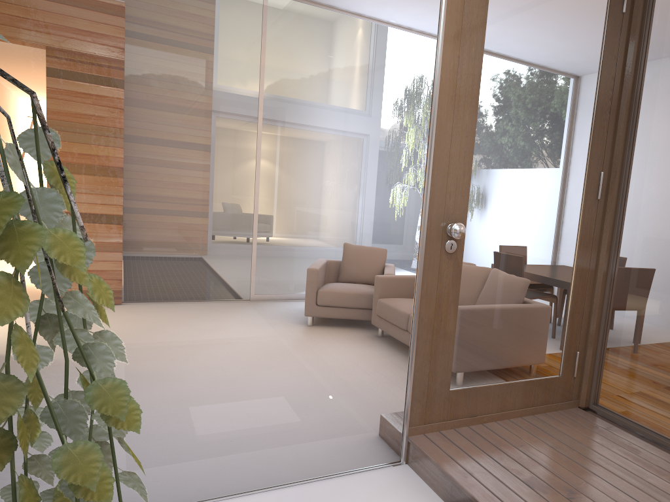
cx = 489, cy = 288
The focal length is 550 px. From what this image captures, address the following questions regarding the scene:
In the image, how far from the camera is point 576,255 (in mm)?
2970

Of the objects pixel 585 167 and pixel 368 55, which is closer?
pixel 368 55

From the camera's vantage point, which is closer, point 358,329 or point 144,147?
point 144,147

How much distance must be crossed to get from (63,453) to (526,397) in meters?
2.77

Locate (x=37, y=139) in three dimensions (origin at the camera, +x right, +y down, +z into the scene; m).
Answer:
(-0.24, -0.08, 0.29)

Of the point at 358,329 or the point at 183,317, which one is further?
the point at 358,329

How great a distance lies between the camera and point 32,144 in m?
0.29

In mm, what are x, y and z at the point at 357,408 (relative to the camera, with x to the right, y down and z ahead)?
(-571, 531, 2416)

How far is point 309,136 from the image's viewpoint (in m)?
2.10

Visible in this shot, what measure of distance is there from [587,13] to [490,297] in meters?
1.48

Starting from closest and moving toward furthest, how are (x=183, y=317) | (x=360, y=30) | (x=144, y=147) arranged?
1. (x=144, y=147)
2. (x=183, y=317)
3. (x=360, y=30)

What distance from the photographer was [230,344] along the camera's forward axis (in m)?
2.08

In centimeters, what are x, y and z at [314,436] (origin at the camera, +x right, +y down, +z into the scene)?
(-73, 63, 233)

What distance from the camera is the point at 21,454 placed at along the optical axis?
1.79 metres

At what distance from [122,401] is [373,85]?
6.97 ft

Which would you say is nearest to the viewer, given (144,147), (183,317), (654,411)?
(144,147)

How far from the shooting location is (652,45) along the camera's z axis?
2.83m

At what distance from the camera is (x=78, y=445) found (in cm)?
26

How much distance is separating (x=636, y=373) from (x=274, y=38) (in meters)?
2.27

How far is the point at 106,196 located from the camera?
179 centimetres

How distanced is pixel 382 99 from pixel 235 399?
131cm

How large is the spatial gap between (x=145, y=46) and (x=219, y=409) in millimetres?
1290

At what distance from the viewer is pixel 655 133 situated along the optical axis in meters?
2.81
